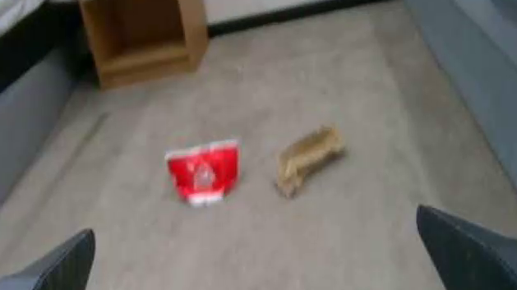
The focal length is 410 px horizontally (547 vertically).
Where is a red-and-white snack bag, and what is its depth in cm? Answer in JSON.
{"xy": [205, 170], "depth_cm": 91.8}
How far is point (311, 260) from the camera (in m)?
0.72
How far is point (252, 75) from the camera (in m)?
1.39
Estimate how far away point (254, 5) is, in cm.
174.0
